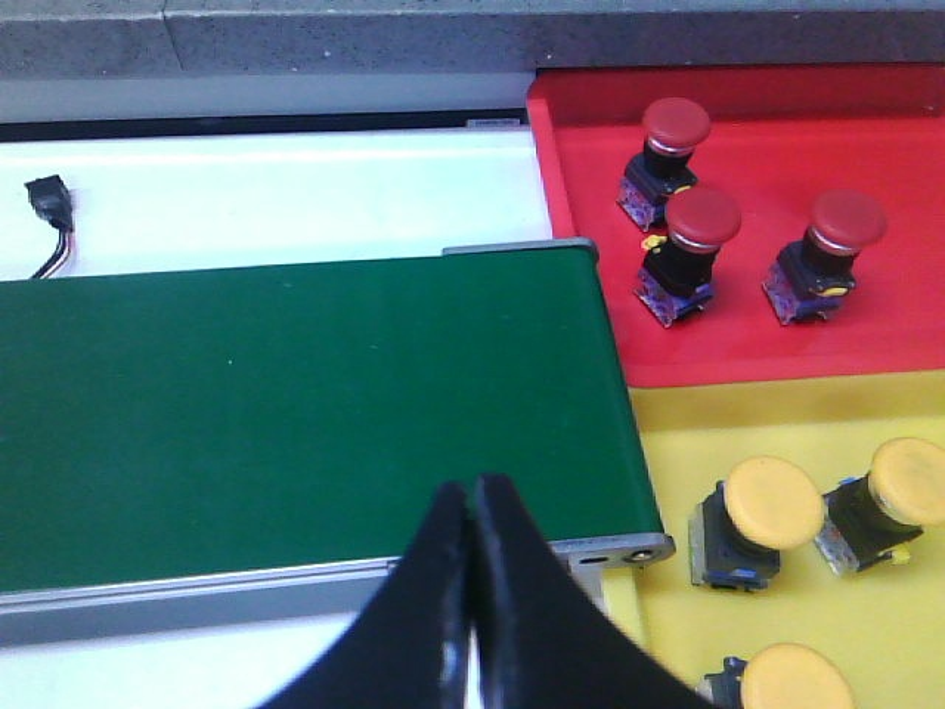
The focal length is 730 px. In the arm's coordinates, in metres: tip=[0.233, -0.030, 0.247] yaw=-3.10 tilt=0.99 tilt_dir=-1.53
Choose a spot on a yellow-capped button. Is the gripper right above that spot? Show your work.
Yellow-capped button: pixel (772, 501)
Going straight down, the gripper lands: below the picture
Offset right in the picture ≈ 0.113 m
Offset up in the picture ≈ 0.073 m
Picture right, in the arm's axes = (cos(yaw), sin(yaw)) = (cos(-3.10), sin(-3.10)) = (-0.999, -0.042)
Picture up, in the arm's axes = (-sin(yaw), cos(yaw)) = (0.042, -0.999)
Move = offset right * picture right + offset up * picture up = 0.113 * (-0.999, -0.042) + 0.073 * (0.042, -0.999) = (-0.110, -0.078) m
New position = tip + move = (0.233, -0.030) + (-0.110, -0.078) = (0.123, -0.108) m
Distance to move = sqrt((-0.110)^2 + (-0.078)^2) = 0.135 m
Lined up (within 0.02 m)? 0.135 >= 0.02, so no
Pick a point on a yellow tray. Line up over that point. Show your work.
Yellow tray: pixel (874, 621)
Going straight down, the gripper lands: below the picture
Offset right in the picture ≈ 0.177 m
Offset up in the picture ≈ 0.049 m
Picture right, in the arm's axes = (cos(yaw), sin(yaw)) = (cos(-3.10), sin(-3.10)) = (-0.999, -0.042)
Picture up, in the arm's axes = (-sin(yaw), cos(yaw)) = (0.042, -0.999)
Move = offset right * picture right + offset up * picture up = 0.177 * (-0.999, -0.042) + 0.049 * (0.042, -0.999) = (-0.175, -0.056) m
New position = tip + move = (0.233, -0.030) + (-0.175, -0.056) = (0.058, -0.086) m
Distance to move = sqrt((-0.175)^2 + (-0.056)^2) = 0.184 m
Lined up before the move (within 0.02 m)? 0.184 >= 0.02, so no
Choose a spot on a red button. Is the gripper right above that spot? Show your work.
Red button: pixel (677, 124)
Going straight down, the gripper lands: below the picture
Offset right in the picture ≈ 0.113 m
Offset up in the picture ≈ 0.295 m
Picture right, in the arm's axes = (cos(yaw), sin(yaw)) = (cos(-3.10), sin(-3.10)) = (-0.999, -0.042)
Picture up, in the arm's axes = (-sin(yaw), cos(yaw)) = (0.042, -0.999)
Move = offset right * picture right + offset up * picture up = 0.113 * (-0.999, -0.042) + 0.295 * (0.042, -0.999) = (-0.100, -0.299) m
New position = tip + move = (0.233, -0.030) + (-0.100, -0.299) = (0.133, -0.329) m
Distance to move = sqrt((-0.100)^2 + (-0.299)^2) = 0.315 m
Lined up (within 0.02 m)? 0.315 >= 0.02, so no
